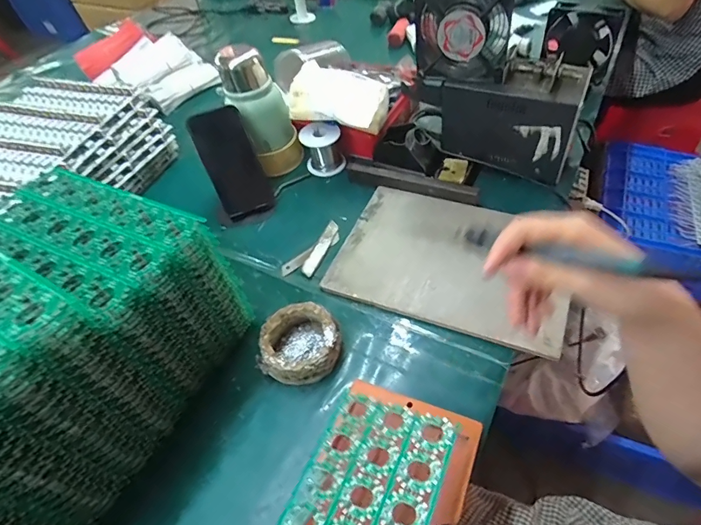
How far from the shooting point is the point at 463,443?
1.279ft

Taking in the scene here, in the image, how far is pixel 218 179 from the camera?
24.71 inches

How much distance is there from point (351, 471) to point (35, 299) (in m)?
0.270

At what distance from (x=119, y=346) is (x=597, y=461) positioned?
2.969 ft

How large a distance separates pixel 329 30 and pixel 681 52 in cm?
96.8

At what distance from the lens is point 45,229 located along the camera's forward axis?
1.317 feet

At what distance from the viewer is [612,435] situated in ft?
2.593

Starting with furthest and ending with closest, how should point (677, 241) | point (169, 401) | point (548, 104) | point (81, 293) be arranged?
point (677, 241), point (548, 104), point (169, 401), point (81, 293)

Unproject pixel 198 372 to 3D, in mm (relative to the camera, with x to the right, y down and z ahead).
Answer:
(-161, 119, 467)

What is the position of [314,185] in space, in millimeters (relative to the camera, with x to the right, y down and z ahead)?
(-56, -125, 682)

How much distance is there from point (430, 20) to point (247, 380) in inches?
19.21

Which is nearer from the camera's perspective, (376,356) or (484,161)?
(376,356)

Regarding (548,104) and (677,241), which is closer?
(548,104)

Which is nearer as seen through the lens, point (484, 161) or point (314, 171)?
point (484, 161)

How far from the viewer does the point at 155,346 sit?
1.311 feet

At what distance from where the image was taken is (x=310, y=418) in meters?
0.448

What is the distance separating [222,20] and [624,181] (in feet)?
3.739

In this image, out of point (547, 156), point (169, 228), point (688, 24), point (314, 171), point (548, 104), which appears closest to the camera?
point (169, 228)

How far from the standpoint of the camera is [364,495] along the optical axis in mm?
347

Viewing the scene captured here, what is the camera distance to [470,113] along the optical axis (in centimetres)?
57.8

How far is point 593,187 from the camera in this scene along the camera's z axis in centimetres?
100.6

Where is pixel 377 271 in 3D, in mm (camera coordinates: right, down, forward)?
(37, 12, 538)
